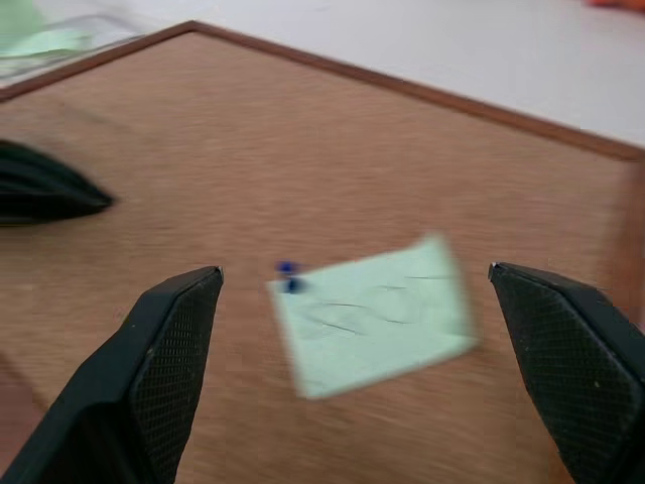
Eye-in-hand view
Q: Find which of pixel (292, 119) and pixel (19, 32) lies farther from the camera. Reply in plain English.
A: pixel (19, 32)
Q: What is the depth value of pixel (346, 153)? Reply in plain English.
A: Looks like 8.9 inches.
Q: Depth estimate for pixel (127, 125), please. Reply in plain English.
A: Around 9.6 inches.
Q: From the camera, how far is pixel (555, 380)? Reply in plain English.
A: Looks like 2.9 inches.
